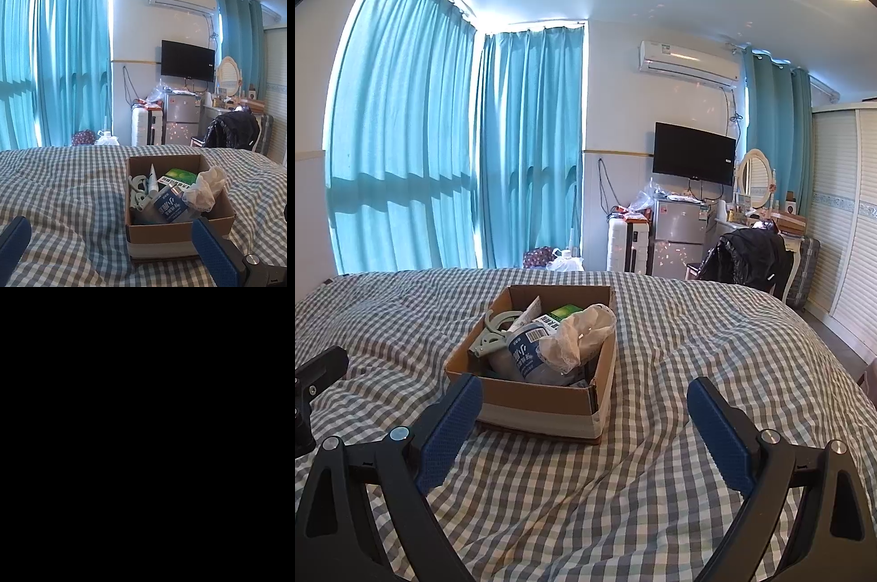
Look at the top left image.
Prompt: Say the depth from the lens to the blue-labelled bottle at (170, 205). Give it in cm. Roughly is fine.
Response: 34cm

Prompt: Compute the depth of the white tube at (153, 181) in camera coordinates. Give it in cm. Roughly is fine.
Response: 40cm

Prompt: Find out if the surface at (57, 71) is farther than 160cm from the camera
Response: Yes

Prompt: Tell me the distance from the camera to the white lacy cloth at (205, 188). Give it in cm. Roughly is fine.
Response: 33cm

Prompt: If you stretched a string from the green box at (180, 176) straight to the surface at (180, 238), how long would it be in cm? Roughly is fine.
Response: 17cm

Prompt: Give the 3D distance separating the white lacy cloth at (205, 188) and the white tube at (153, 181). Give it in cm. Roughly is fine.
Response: 11cm

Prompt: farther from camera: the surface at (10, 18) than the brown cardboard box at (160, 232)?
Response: Yes

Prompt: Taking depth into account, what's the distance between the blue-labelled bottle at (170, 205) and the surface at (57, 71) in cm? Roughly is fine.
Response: 226cm

